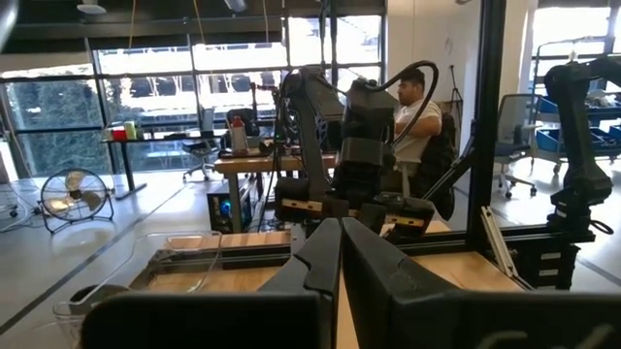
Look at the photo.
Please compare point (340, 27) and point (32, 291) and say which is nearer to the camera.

Point (32, 291) is closest.

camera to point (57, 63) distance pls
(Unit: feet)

Depth: 13.9 ft.

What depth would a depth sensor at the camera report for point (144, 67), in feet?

I'd say 14.2 ft.

